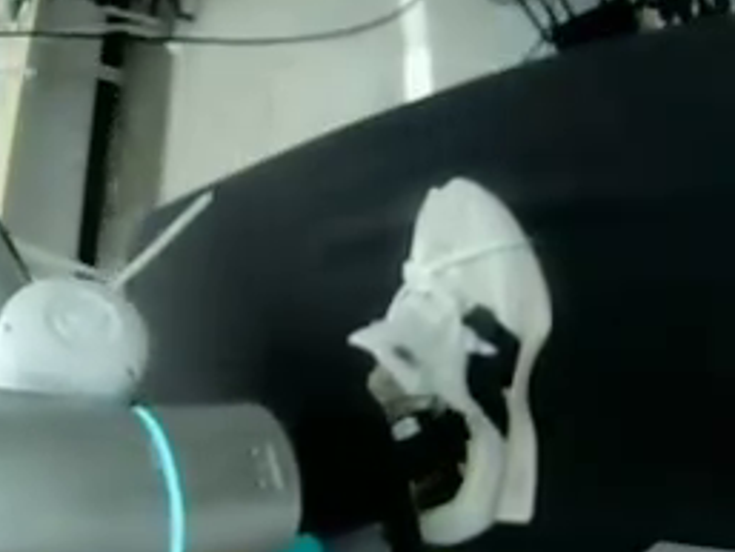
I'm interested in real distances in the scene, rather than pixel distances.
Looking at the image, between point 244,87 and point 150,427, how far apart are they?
2.268m

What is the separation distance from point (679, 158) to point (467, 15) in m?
1.306

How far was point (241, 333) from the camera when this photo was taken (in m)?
0.780

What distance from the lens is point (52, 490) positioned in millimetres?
213

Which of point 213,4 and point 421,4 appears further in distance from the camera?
point 213,4

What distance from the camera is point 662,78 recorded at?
1.387 feet

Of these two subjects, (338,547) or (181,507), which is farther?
(338,547)

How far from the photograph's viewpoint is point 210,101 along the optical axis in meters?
2.519

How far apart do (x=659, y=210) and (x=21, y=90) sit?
2.854 meters

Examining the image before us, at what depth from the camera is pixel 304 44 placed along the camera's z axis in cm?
208.7

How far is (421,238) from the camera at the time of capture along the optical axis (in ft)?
1.657

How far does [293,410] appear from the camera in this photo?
0.684 meters

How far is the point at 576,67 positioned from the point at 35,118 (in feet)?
11.144

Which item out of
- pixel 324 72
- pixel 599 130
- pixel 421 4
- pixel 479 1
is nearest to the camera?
pixel 599 130

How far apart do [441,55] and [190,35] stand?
1640 millimetres

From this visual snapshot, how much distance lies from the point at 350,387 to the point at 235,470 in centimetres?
35.2

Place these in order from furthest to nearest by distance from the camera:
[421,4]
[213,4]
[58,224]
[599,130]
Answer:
[58,224] > [213,4] > [421,4] > [599,130]

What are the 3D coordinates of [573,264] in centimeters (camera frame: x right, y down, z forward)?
(16.6, -1.2, 46.6)

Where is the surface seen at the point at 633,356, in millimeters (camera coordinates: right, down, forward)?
(202, 53, 419)

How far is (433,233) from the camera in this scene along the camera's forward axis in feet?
1.631

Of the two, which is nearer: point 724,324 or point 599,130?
point 724,324

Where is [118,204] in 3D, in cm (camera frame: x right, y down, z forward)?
(-135.4, -41.8, 312.8)

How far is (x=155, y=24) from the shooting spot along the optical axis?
116.40 inches
